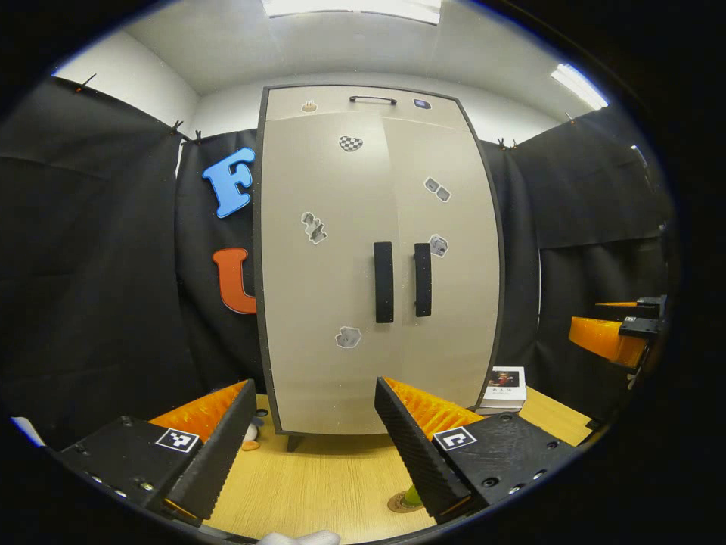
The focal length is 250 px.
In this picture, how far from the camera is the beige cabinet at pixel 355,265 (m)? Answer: Roughly 0.410 metres.
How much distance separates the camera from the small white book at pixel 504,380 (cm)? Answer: The camera is 63.7 centimetres from the small white book at pixel 504,380.
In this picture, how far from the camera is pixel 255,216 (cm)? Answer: 40.1 centimetres.
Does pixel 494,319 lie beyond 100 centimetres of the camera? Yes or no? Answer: no
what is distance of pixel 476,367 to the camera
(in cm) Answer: I'd estimate 46.7 centimetres.
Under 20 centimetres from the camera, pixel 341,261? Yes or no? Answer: no
